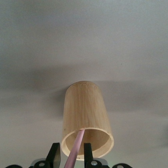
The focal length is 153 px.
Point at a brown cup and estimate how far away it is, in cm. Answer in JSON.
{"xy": [86, 118], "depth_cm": 22.6}
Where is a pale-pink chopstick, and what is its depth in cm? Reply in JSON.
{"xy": [73, 156], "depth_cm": 15.4}
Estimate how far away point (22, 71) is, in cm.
28.8
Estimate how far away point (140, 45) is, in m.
0.268
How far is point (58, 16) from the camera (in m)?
0.235
